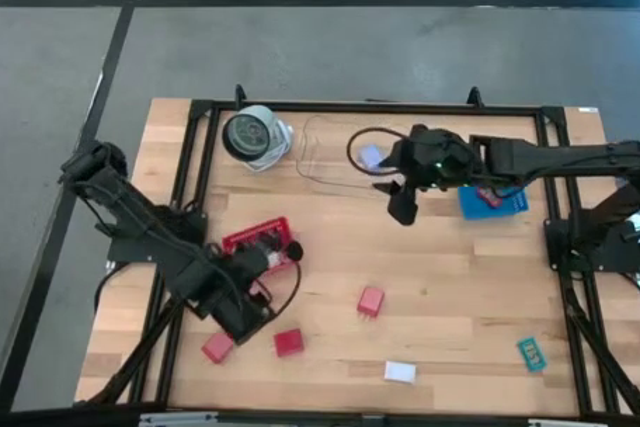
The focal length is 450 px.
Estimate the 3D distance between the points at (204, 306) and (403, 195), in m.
0.358
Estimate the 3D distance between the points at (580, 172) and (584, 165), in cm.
1.8
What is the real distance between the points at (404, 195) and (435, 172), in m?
0.066
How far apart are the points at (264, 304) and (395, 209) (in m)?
0.282
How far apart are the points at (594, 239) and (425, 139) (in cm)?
45.3
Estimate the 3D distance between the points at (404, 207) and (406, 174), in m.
0.061
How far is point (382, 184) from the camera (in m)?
0.832
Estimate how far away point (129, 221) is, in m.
0.629
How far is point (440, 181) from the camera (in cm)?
75.8
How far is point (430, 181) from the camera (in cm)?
76.9
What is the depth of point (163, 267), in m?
0.619
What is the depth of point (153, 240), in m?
0.630
